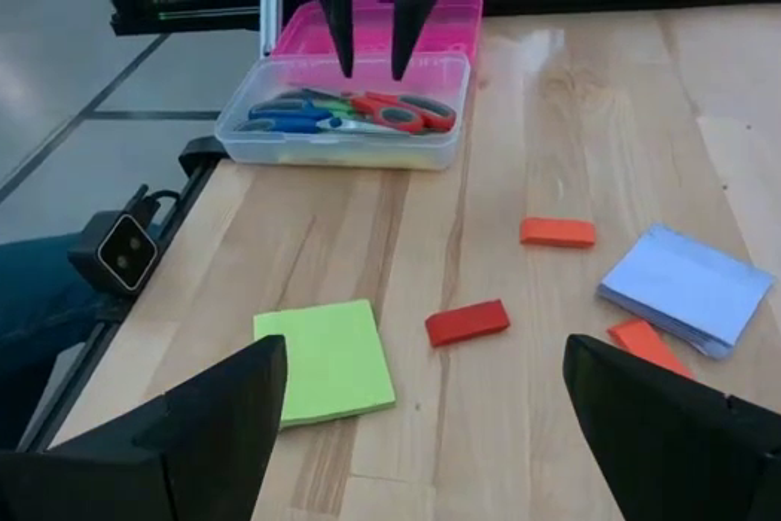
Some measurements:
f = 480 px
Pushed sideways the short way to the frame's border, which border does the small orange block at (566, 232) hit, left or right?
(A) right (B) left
(A)
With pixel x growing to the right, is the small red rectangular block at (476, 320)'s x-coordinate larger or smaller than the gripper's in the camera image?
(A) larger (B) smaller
(A)
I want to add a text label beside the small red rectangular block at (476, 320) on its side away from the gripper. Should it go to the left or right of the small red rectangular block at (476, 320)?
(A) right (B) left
(A)
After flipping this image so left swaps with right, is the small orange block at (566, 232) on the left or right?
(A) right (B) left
(B)
